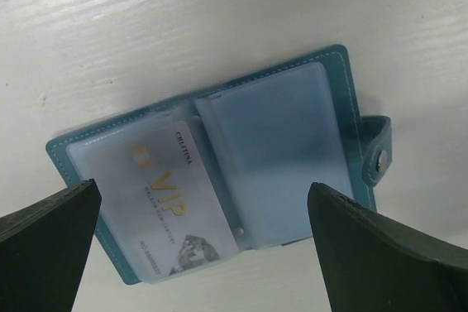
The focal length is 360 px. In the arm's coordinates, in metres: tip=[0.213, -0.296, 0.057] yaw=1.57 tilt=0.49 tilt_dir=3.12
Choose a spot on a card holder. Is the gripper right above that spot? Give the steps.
Card holder: pixel (204, 164)
Where the gripper would land: (206, 154)
Offset right in the image ≈ -0.001 m
Offset up in the image ≈ -0.006 m
Image right, in the arm's axes = (cos(yaw), sin(yaw)) = (cos(1.57), sin(1.57)) = (0.001, 1.000)
Image up, in the arm's axes = (-sin(yaw), cos(yaw)) = (-1.000, 0.001)
Move = offset right × image right + offset up × image up = -0.001 × (0.001, 1.000) + (-0.006) × (-1.000, 0.001) = (0.006, -0.001) m
Target = tip + move = (0.213, -0.296) + (0.006, -0.001) = (0.219, -0.297) m
Distance to move = √(0.006² + (-0.001)²) = 0.006 m
Lined up (within 0.02 m)? 0.006 < 0.02, so yes
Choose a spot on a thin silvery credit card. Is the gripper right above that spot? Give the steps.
Thin silvery credit card: pixel (163, 216)
Where the gripper would land: (206, 154)
Offset right in the image ≈ -0.024 m
Offset up in the image ≈ -0.036 m
Image right, in the arm's axes = (cos(yaw), sin(yaw)) = (cos(1.57), sin(1.57)) = (0.001, 1.000)
Image up, in the arm's axes = (-sin(yaw), cos(yaw)) = (-1.000, 0.001)
Move = offset right × image right + offset up × image up = -0.024 × (0.001, 1.000) + (-0.036) × (-1.000, 0.001) = (0.036, -0.024) m
Target = tip + move = (0.213, -0.296) + (0.036, -0.024) = (0.249, -0.320) m
Distance to move = √(0.036² + (-0.024)²) = 0.043 m
Lined up (within 0.02 m)? 0.043 ≥ 0.02, so no
